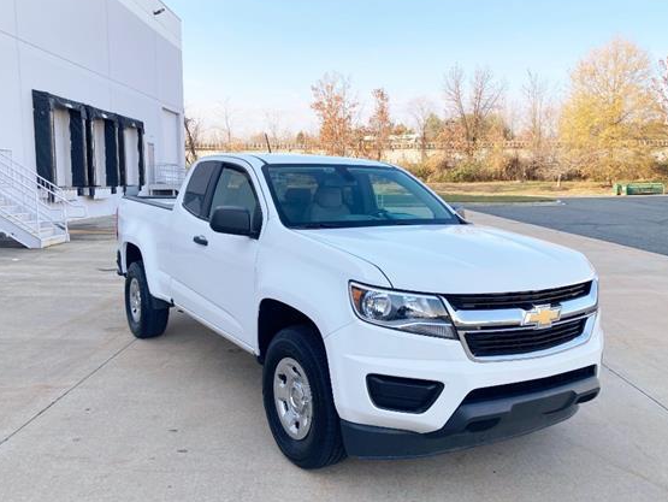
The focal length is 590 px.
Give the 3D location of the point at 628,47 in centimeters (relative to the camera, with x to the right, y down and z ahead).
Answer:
(2279, -1573, 4607)

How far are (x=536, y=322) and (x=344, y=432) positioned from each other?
1130 millimetres

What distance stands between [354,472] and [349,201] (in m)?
1.96

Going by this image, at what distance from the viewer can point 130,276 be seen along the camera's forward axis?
613cm

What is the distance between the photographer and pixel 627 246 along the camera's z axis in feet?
46.4

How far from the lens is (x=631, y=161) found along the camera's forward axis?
155ft

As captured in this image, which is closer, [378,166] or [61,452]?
[61,452]

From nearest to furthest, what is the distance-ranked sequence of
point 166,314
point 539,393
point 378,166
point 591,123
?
point 539,393 < point 378,166 < point 166,314 < point 591,123

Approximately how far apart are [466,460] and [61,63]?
69.2 feet

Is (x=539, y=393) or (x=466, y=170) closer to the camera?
(x=539, y=393)

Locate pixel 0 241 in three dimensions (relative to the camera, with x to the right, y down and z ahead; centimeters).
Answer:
(-859, -25, 1496)

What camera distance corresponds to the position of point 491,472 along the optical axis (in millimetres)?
3470

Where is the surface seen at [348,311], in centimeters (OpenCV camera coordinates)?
(7, 30, 296)

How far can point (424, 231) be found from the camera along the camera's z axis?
3.90 metres

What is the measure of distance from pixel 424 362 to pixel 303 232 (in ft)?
3.87

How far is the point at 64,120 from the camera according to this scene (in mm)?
20977

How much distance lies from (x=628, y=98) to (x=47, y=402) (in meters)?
50.0

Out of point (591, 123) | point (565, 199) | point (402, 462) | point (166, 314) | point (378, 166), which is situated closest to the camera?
point (402, 462)

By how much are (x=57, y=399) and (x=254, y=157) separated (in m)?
2.41

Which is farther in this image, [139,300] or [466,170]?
[466,170]

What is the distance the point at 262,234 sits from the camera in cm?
382

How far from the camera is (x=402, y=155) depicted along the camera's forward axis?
5962cm

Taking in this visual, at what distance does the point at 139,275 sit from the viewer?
5942 mm
